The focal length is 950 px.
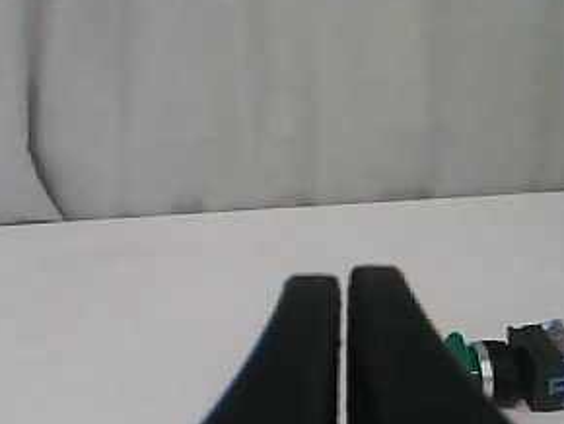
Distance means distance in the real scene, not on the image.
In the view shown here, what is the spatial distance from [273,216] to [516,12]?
0.222m

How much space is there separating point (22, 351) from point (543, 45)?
379mm

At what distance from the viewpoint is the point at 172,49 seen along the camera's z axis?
0.635 m

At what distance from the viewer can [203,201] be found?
2.276ft

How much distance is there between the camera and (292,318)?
0.349 feet

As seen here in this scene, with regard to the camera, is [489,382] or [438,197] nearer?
[489,382]

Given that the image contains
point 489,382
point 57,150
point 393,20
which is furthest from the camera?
point 57,150

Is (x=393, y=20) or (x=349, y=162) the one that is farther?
(x=349, y=162)

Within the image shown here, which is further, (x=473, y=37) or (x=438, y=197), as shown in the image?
(x=438, y=197)

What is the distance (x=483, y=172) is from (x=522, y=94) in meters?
0.066

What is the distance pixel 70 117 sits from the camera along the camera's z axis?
65.7 centimetres

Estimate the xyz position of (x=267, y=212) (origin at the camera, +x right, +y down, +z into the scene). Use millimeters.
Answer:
(-10, 0, 689)

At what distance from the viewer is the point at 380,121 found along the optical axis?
66.3cm

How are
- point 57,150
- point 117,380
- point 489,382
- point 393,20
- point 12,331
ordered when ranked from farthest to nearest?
point 57,150, point 393,20, point 12,331, point 117,380, point 489,382

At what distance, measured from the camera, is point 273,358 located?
9.7 centimetres

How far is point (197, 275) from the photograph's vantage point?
61.7cm

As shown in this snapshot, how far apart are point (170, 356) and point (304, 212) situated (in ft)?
0.591

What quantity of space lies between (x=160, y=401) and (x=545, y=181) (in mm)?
332

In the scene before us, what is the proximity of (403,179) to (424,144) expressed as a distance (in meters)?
0.032

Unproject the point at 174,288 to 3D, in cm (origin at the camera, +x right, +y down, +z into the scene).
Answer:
(-6.6, 4.6, 60.4)

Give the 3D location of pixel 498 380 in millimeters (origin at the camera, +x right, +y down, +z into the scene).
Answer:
(103, 79, 460)

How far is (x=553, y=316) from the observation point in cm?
54.7

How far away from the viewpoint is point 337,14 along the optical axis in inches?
24.53
